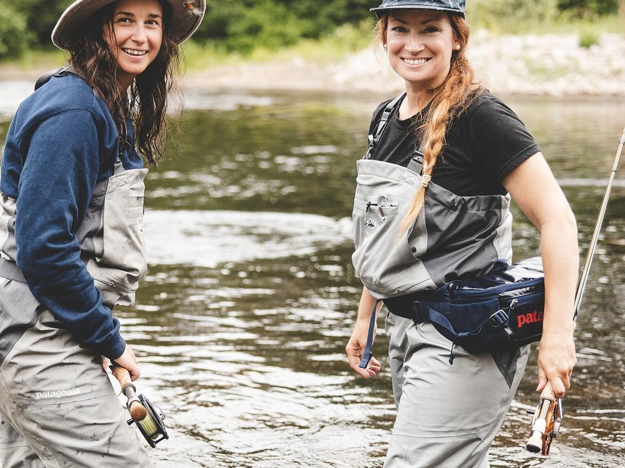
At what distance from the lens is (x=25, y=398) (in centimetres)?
314

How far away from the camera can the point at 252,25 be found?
43.6 m

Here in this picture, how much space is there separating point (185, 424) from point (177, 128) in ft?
6.50

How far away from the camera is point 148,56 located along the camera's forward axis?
336 cm

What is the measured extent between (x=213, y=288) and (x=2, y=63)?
1420 inches

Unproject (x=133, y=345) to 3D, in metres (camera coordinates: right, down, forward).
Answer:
(-1.19, 0.75, 6.68)

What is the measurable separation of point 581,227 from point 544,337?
298 inches

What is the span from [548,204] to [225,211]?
877 centimetres

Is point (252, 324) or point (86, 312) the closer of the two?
point (86, 312)

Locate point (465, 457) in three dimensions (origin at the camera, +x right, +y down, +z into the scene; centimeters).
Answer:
(50, 74, 341)

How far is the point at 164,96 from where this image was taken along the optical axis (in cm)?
357

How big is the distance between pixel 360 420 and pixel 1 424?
2281 mm

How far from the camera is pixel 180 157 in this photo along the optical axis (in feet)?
53.8

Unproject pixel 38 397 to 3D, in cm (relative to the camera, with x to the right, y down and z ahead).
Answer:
(-86, 52, 313)

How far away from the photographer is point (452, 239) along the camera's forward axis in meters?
3.38

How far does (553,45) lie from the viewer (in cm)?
2863

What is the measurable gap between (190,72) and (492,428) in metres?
34.5

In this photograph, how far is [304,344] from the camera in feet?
22.2

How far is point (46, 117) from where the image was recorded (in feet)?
9.77

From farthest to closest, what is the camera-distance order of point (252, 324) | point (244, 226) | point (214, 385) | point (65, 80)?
point (244, 226), point (252, 324), point (214, 385), point (65, 80)

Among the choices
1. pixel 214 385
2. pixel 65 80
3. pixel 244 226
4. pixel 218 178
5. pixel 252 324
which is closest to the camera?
pixel 65 80

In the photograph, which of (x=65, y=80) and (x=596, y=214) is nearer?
(x=65, y=80)
